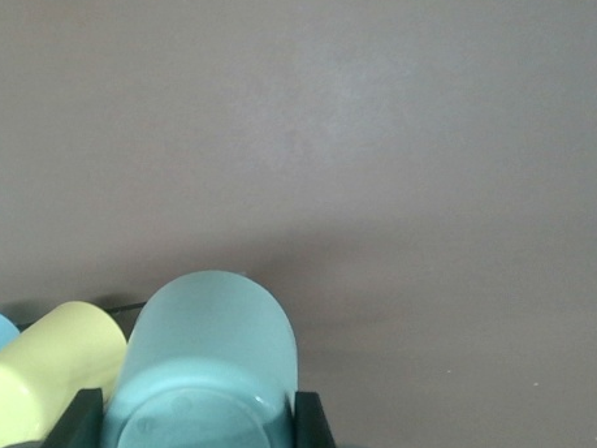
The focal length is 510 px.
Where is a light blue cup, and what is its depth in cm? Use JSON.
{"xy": [198, 420], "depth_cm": 13.3}
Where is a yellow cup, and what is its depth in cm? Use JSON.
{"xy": [16, 396], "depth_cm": 28.0}
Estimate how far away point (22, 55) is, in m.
0.42
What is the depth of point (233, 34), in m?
0.40
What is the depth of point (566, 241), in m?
0.39
